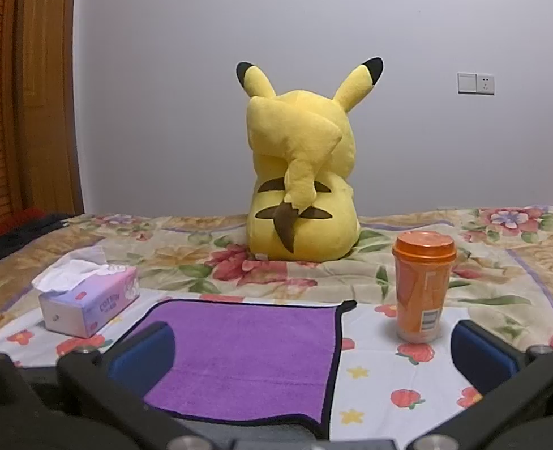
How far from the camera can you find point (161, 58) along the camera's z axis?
1.849 meters

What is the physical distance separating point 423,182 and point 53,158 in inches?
69.54

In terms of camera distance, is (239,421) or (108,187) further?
(108,187)

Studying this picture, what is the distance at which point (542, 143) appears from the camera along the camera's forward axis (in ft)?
5.251

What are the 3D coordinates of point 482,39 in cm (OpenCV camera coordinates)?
(88.5, -81.9, 154.9)

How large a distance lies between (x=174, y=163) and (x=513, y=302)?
168.7 centimetres

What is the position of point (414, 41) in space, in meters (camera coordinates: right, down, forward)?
(0.580, -0.796, 1.621)

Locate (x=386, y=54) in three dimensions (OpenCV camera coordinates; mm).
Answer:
(462, -737, 1662)

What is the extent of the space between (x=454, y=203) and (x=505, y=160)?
1.024 ft

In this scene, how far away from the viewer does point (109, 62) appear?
1.905 meters

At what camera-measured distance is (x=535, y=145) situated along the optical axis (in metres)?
1.611

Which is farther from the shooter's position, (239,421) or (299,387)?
(299,387)

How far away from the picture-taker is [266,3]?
5.565ft

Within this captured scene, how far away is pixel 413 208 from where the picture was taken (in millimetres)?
1811

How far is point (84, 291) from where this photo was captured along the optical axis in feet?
1.845

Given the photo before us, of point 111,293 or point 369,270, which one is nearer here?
point 111,293

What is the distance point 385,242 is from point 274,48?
1.182 metres

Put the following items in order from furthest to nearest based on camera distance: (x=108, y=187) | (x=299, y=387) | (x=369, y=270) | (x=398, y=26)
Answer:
(x=108, y=187) > (x=398, y=26) > (x=369, y=270) > (x=299, y=387)

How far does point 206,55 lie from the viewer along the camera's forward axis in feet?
5.931

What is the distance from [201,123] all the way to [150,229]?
90.6cm

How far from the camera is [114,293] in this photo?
60.6 centimetres

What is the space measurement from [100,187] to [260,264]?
5.160 feet

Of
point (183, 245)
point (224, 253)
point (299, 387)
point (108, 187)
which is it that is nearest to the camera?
point (299, 387)
